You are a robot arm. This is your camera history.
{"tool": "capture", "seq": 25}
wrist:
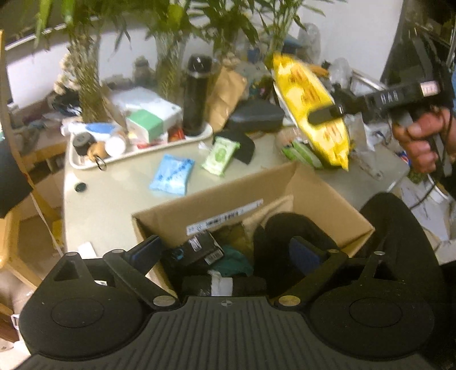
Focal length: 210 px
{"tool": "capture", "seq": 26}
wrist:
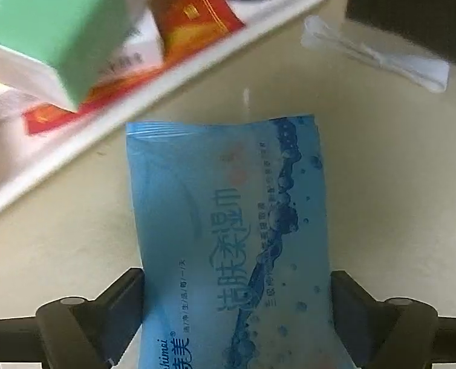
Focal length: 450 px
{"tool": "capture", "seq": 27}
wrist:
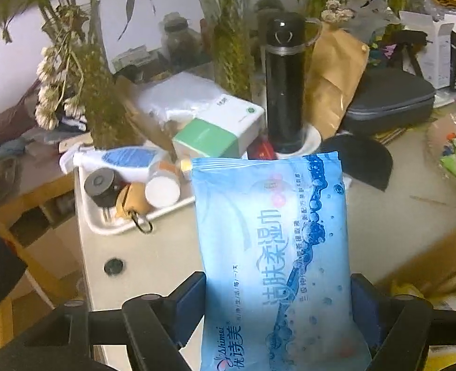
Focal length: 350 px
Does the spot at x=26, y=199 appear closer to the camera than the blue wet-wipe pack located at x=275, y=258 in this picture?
Nope
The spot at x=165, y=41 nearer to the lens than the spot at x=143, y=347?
Nope
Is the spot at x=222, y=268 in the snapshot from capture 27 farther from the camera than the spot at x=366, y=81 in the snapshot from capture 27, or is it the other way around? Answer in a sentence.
Comparing the spot at x=222, y=268 in the snapshot from capture 27 with the spot at x=366, y=81 in the snapshot from capture 27, the object at greater depth is the spot at x=366, y=81 in the snapshot from capture 27.
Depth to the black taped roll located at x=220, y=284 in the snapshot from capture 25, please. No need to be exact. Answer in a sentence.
The distance between the camera and the black taped roll located at x=220, y=284 in the snapshot from capture 25 comes out to 20 cm.
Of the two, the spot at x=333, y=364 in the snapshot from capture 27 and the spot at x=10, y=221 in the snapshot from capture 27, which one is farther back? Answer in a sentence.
Of the spot at x=333, y=364 in the snapshot from capture 27 and the spot at x=10, y=221 in the snapshot from capture 27, the one with the larger depth is the spot at x=10, y=221 in the snapshot from capture 27.
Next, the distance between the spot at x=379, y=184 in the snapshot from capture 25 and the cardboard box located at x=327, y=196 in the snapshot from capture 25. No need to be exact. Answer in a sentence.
Between the spot at x=379, y=184 in the snapshot from capture 25 and the cardboard box located at x=327, y=196 in the snapshot from capture 25, the distance is 52 cm.
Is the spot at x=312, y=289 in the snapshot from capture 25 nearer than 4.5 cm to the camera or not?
Nope
